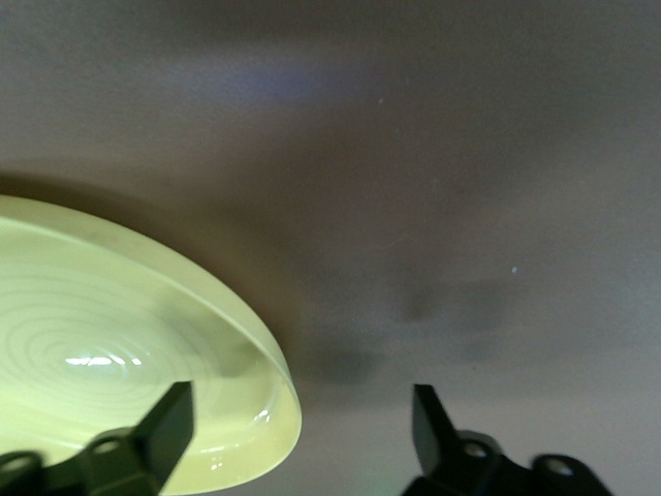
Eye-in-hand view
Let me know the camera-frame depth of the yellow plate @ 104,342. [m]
0.152 m, roughly.
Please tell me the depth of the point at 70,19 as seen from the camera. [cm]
Depth: 8.7 cm.
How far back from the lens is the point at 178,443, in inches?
The camera is 5.3 in from the point at 178,443.
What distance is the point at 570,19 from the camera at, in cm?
That's 8.5 cm.
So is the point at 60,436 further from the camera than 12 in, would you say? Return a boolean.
False
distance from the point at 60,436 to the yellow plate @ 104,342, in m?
That's roughly 0.091 m.
